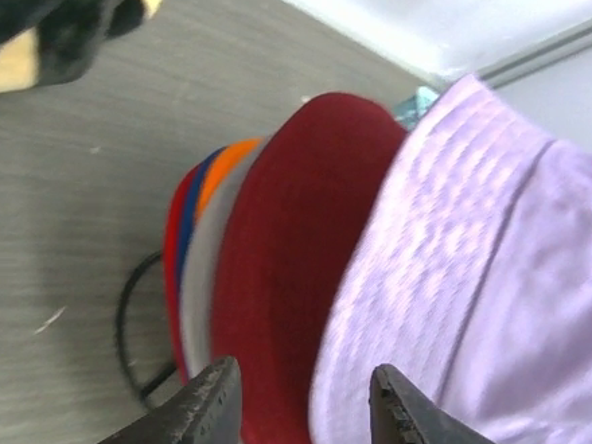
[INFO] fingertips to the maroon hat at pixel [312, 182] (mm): 145
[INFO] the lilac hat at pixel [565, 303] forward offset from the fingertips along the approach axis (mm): 55
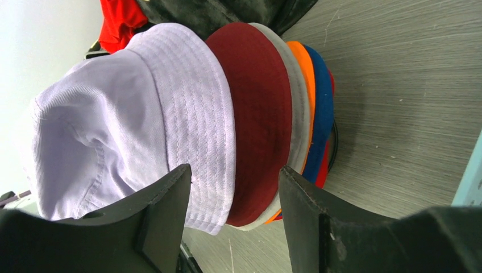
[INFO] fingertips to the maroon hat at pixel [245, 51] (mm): 135
